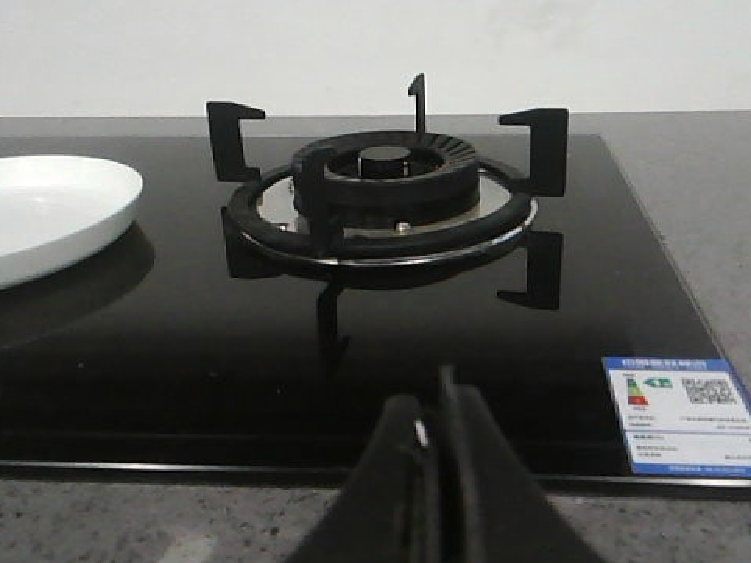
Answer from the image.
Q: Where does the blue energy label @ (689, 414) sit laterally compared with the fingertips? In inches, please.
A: right by 3 inches
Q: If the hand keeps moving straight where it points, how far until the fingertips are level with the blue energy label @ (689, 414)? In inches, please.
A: 5 inches
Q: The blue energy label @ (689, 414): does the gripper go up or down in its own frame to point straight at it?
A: down
